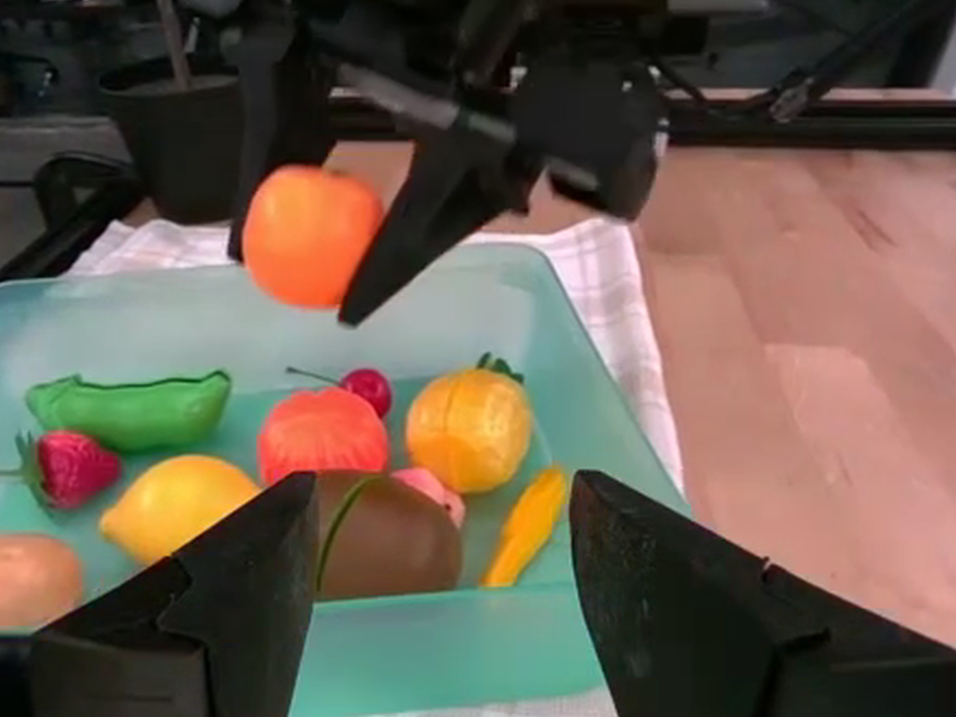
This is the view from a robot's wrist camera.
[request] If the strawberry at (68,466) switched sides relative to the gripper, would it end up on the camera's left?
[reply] No.
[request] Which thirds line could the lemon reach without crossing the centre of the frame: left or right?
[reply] Left.
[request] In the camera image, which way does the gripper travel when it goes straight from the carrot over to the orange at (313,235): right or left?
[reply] Left.
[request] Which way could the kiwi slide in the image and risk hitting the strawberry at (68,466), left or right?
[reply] Left.
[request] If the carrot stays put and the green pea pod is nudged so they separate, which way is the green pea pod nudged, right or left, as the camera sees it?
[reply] Left.
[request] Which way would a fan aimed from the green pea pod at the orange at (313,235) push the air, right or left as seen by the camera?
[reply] Right.
